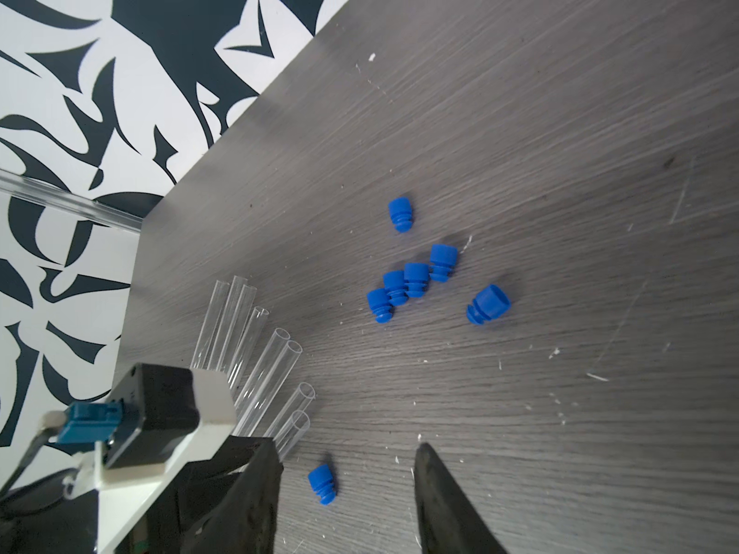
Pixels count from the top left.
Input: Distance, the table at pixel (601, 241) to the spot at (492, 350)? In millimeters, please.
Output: 73
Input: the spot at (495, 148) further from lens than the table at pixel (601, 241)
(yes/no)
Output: Yes
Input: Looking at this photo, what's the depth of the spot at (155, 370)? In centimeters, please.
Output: 13
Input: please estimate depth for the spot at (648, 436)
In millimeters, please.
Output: 129
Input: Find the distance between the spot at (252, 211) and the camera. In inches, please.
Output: 16
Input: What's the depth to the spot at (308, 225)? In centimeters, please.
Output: 31
